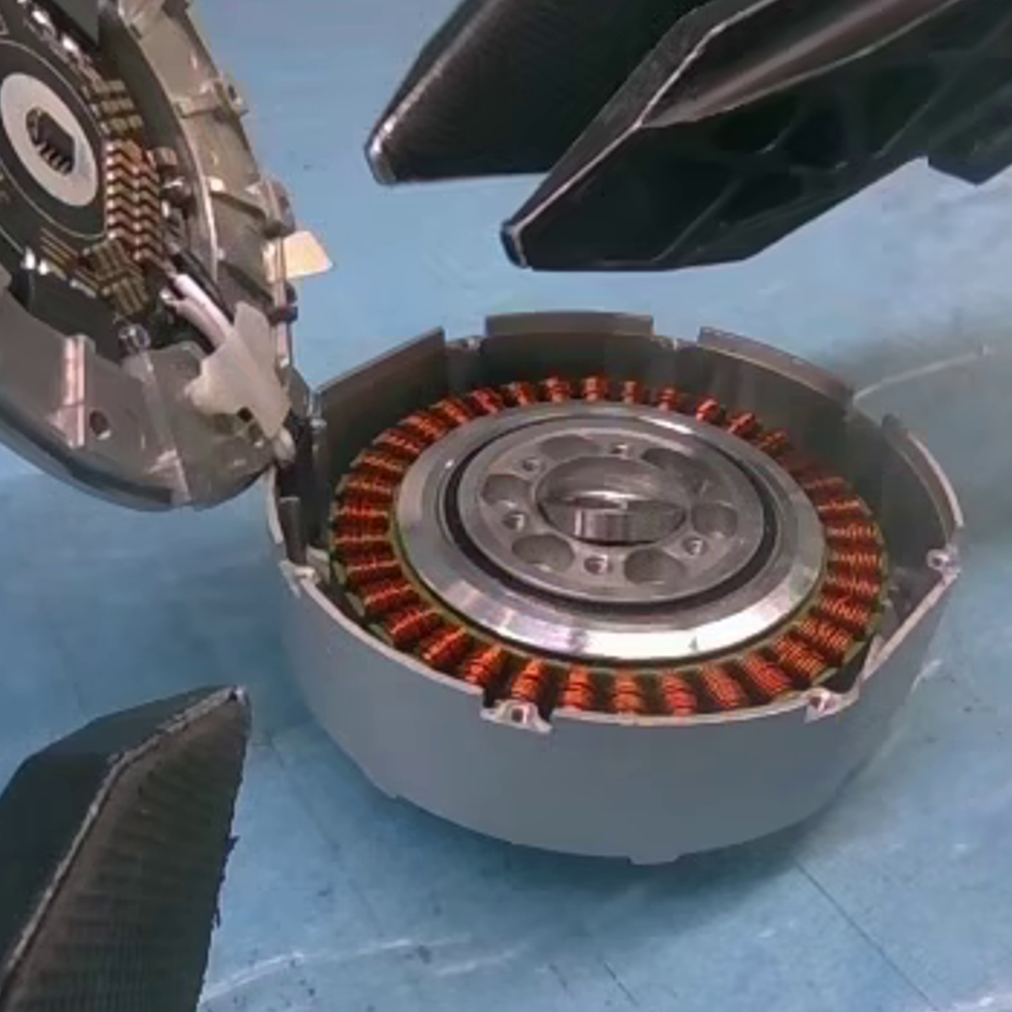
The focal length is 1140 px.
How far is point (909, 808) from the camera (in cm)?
16.3
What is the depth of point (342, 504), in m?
0.163
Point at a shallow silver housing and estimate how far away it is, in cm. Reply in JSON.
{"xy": [579, 785], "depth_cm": 13.1}
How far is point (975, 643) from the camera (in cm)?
19.2
